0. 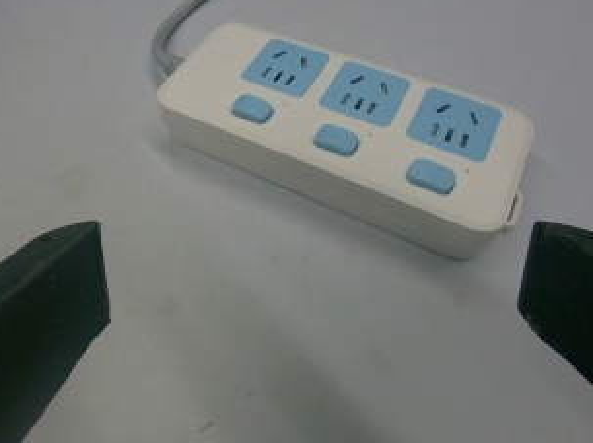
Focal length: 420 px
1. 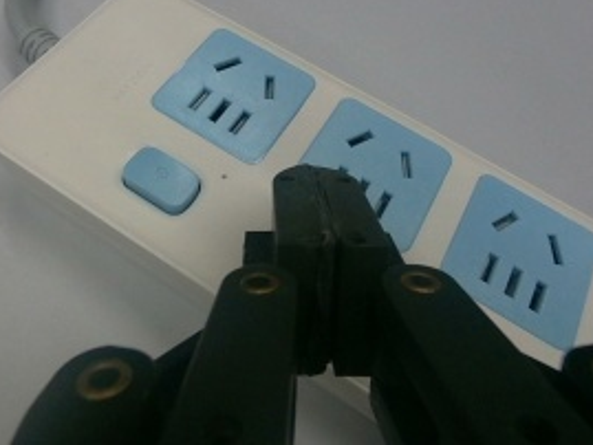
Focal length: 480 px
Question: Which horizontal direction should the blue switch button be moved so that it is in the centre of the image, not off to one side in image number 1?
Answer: right

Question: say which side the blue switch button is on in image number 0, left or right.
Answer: right

